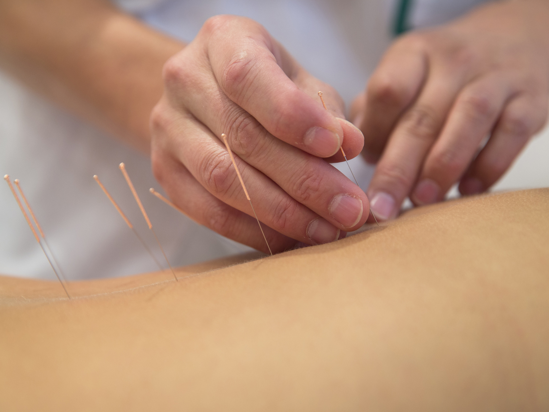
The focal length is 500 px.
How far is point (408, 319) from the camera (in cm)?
13.6
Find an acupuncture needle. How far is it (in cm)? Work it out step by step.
Location: (345, 156)
Opposite edges: (318, 92), (378, 226)
Size in pixels = sqrt((378 - 318)^2 + (226 - 92)^2) = 147 px
Physical size ≈ 5.6 cm
Depth = focal length * physical size / size in pixels = 500 * 5.6 / 147 = 19.0 cm
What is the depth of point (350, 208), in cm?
18.8
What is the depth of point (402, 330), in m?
0.13
